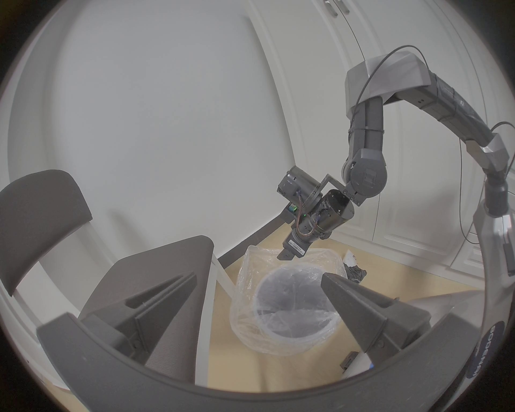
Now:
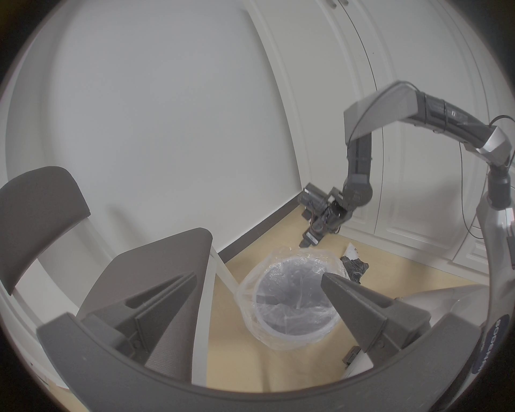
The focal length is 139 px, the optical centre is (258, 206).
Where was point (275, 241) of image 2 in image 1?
[274, 248]
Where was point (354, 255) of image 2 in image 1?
[352, 262]
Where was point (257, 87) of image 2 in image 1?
[257, 96]
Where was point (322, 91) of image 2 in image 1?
[321, 101]
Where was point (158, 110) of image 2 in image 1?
[161, 117]
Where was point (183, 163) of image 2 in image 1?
[185, 170]
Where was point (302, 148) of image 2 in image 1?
[301, 156]
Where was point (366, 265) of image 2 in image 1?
[364, 272]
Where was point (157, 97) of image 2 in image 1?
[160, 104]
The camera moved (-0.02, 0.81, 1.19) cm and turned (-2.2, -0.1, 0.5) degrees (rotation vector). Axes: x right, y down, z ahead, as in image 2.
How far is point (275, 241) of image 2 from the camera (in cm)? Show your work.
Match in image 1: (274, 248)
Lens distortion: small
Corrected for the turn = (274, 248) rotated by (2.2, 0.1, -0.5) degrees = (274, 242)
Parallax in x = 274 - 275 = -1 px, too small to triangulate
Depth ~ 82.6 cm
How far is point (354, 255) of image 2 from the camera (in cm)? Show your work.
Match in image 1: (352, 262)
Lens distortion: too large to triangulate
Depth ~ 49.1 cm
